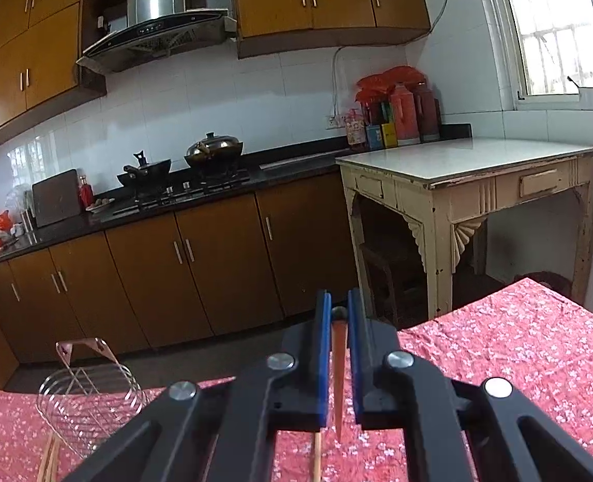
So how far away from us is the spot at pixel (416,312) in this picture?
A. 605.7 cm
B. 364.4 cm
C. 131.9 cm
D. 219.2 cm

C

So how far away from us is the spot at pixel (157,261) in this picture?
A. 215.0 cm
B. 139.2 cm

B

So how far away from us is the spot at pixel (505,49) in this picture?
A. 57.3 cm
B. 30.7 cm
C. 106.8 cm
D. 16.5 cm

C

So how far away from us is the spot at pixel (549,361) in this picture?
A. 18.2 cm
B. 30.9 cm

B

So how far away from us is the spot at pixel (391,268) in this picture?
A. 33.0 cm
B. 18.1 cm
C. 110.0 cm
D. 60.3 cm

C

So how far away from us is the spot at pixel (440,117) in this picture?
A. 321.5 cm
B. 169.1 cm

B

